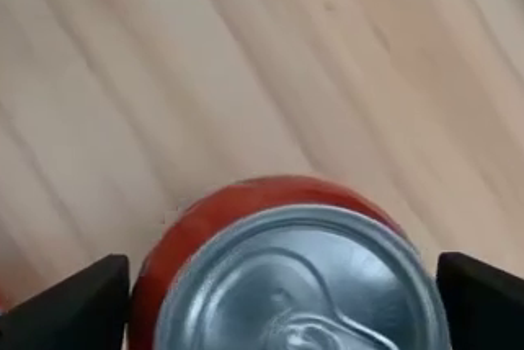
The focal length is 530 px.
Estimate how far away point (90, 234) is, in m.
0.21
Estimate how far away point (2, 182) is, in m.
0.21
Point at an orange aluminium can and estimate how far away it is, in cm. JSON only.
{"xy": [288, 344], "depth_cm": 9.2}
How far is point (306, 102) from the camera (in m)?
0.22
